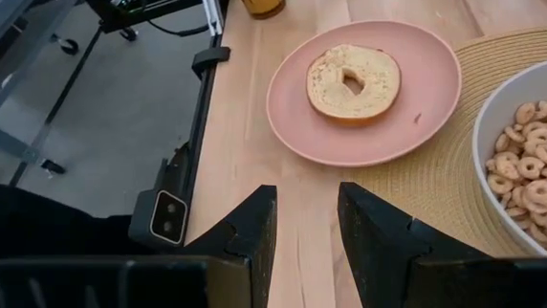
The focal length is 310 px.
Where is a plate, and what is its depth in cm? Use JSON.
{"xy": [427, 83], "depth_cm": 32.1}
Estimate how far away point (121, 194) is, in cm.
146.4
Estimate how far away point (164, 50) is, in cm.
210.2
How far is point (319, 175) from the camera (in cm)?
31.3
